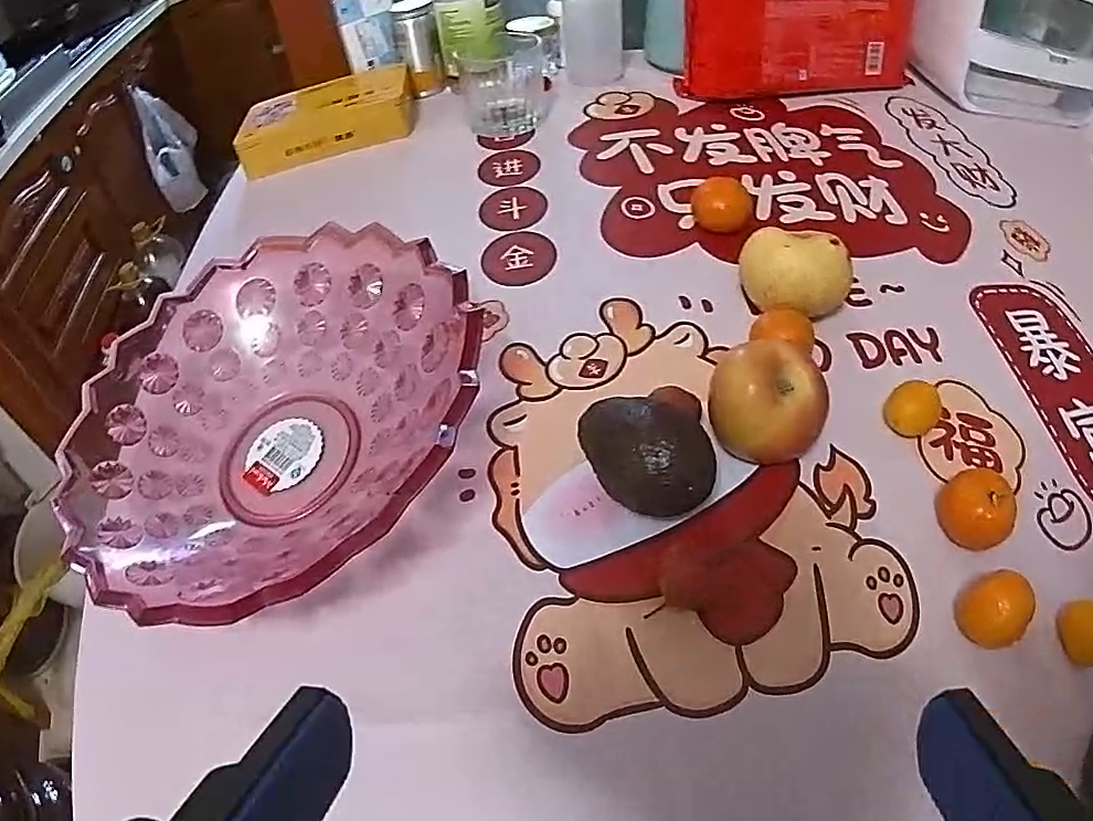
Query: Estimate the red-yellow apple at (768,389)'s real width, not how big it looks in the image. Answer in mm.
Result: Edge to edge, the red-yellow apple at (768,389) spans 63 mm.
Query: how wide the dark avocado at (651,454) is, in mm?
Result: To grasp the dark avocado at (651,454), the gripper must open about 58 mm.
Query: From the dark avocado at (651,454), how far is the red-yellow apple at (768,389), in mm?
Result: Straight-line distance, the dark avocado at (651,454) to the red-yellow apple at (768,389): 70 mm.
Query: camera to the white appliance distance pls
Answer in mm.
Result: Along the camera's viewing axis, the white appliance is 522 mm out.
